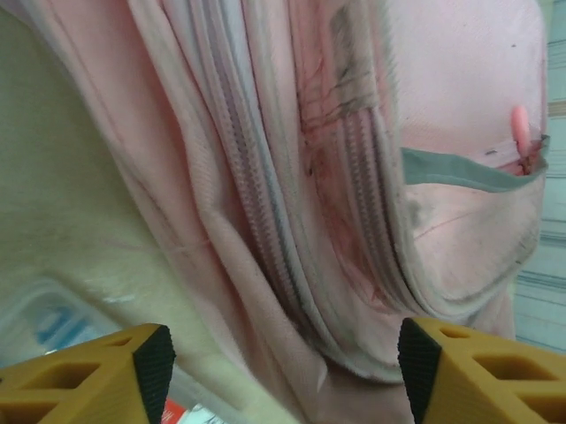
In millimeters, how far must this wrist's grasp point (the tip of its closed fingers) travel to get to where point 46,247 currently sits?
80

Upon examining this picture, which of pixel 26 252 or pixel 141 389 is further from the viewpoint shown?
pixel 26 252

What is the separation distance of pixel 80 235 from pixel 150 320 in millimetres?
44

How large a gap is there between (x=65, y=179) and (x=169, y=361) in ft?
0.219

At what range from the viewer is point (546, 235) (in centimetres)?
58.7

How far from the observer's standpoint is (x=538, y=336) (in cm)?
58.3

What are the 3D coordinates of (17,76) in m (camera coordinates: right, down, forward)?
(-0.077, -0.039, 0.100)

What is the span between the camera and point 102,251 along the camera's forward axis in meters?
0.120

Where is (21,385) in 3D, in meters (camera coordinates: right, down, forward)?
(-0.047, 0.032, 0.063)

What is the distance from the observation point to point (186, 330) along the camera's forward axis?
0.481ft

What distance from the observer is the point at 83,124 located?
113 millimetres

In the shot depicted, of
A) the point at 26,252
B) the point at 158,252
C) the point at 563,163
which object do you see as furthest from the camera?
the point at 563,163

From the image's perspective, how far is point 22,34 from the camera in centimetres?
10.0

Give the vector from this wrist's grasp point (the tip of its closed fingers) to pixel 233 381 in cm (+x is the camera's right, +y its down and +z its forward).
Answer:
(-2.3, 4.9, 7.3)

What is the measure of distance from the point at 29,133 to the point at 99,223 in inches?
1.35

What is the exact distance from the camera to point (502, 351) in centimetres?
7.0

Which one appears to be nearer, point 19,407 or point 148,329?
point 19,407

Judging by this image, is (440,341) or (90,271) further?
(90,271)

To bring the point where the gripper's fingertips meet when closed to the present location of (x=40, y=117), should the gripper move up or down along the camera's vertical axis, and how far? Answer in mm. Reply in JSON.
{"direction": "up", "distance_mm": 62}

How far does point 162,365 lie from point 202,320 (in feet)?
0.206

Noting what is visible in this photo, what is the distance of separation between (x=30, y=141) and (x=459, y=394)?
0.129 metres

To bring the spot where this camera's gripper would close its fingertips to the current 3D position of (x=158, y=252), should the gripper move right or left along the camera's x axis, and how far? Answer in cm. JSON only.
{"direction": "left", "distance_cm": 4.8}

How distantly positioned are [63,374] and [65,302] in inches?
1.96

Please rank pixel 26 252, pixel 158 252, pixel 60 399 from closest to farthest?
pixel 60 399
pixel 26 252
pixel 158 252

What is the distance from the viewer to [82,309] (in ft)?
0.386

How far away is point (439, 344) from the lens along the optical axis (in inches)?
2.90

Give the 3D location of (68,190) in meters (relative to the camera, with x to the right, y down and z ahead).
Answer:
(-0.069, -0.006, 0.112)
